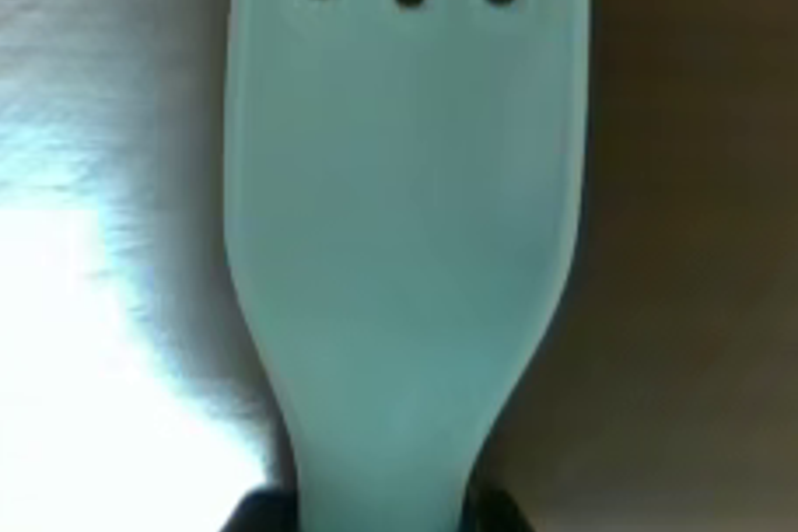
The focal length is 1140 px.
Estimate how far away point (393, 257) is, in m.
0.082
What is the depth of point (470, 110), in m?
0.080
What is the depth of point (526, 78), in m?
0.079
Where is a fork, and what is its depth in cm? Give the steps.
Pixel: (404, 110)
Opposite edges: (225, 204), (579, 204)
Size in pixels = 579 - 225 = 354 px
Actual size ≈ 2.5 cm
Depth = focal length * actual size / size in pixels = 1140 * 2.5 / 354 = 8.1 cm
